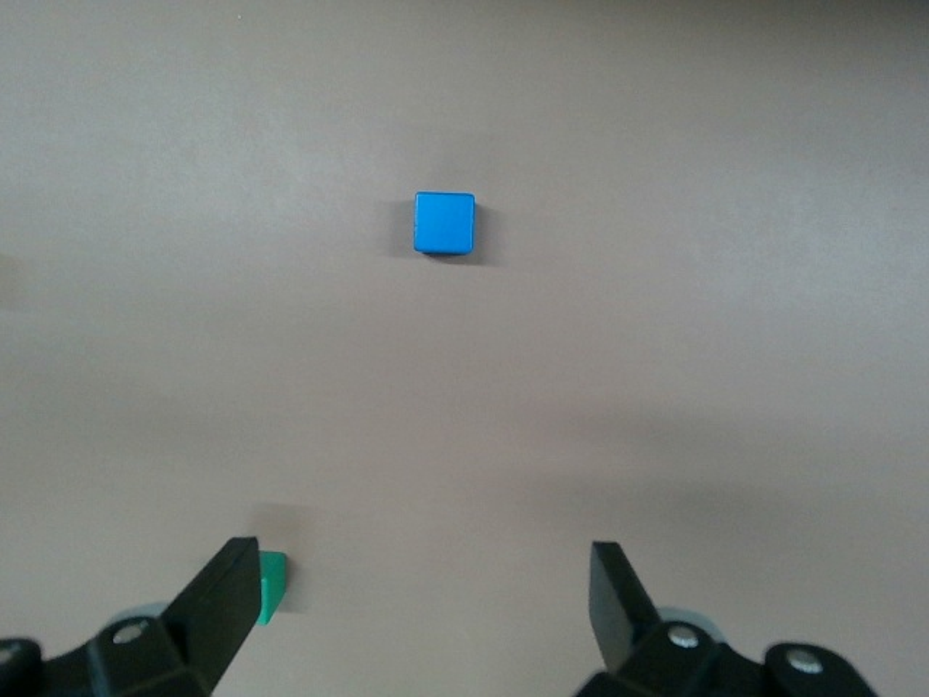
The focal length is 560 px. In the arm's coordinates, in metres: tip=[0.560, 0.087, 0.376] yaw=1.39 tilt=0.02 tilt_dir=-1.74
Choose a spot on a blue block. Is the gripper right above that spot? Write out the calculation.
Blue block: pixel (443, 217)
Spot straight below the gripper: (459, 365)
Error right in the image ~ -0.011 m
Error up in the image ~ 0.136 m
Image right, in the arm's axes = (cos(yaw), sin(yaw)) = (cos(1.39), sin(1.39)) = (0.180, 0.984)
Image up, in the arm's axes = (-sin(yaw), cos(yaw)) = (-0.984, 0.180)
Move = error right * image right + error up * image up = -0.011 * (0.180, 0.984) + 0.136 * (-0.984, 0.180) = (-0.136, 0.014) m
Goal = tip + move = (0.560, 0.087) + (-0.136, 0.014) = (0.424, 0.101) m
Length of the move = sqrt((-0.136)**2 + 0.014**2) = 0.137 m
Lined up (within 0.02 m)? 0.137 >= 0.02, so no
